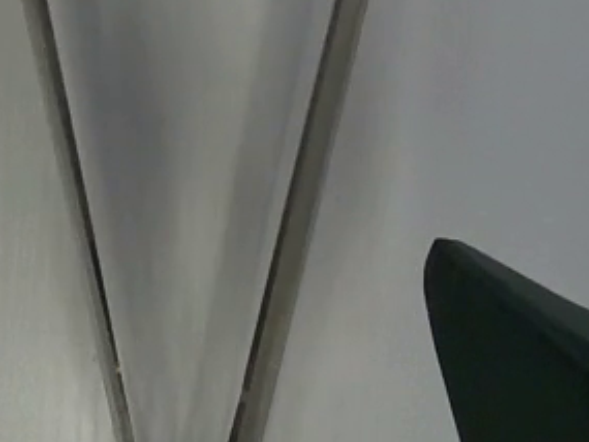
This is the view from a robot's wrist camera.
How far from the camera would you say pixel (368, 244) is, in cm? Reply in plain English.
The depth of pixel (368, 244) is 22.8 cm.
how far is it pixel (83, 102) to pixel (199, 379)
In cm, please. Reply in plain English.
The Euclidean distance from pixel (83, 102) to pixel (199, 379) measures 8.2 cm.
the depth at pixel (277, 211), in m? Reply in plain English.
Seen from the camera, pixel (277, 211) lies at a depth of 0.220 m.
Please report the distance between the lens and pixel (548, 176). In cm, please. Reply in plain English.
The z-distance from the camera to pixel (548, 176) is 23.6 cm.
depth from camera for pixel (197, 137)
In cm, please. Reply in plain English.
Along the camera's viewing axis, pixel (197, 137) is 21.0 cm out.
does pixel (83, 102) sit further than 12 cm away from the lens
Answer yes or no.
yes
